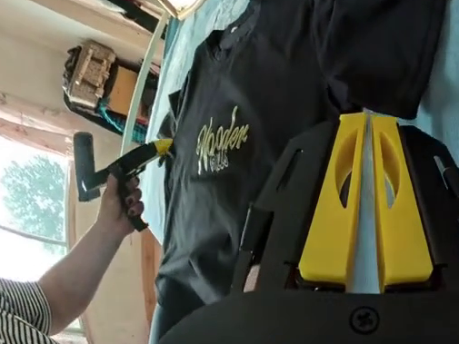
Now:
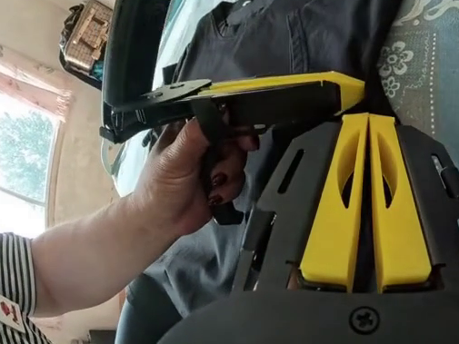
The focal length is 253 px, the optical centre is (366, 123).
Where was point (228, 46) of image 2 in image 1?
[223, 68]
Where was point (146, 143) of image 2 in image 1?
[162, 163]
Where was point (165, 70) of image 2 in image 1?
[171, 97]
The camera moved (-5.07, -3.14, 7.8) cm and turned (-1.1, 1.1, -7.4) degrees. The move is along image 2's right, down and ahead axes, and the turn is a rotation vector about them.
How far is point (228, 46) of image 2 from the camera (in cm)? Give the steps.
In image 1: (223, 68)
Lens distortion: too large to triangulate
Estimated depth ≈ 42.6 cm
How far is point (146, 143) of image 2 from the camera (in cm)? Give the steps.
In image 1: (162, 163)
Lens distortion: too large to triangulate
Estimated depth ≈ 54.3 cm
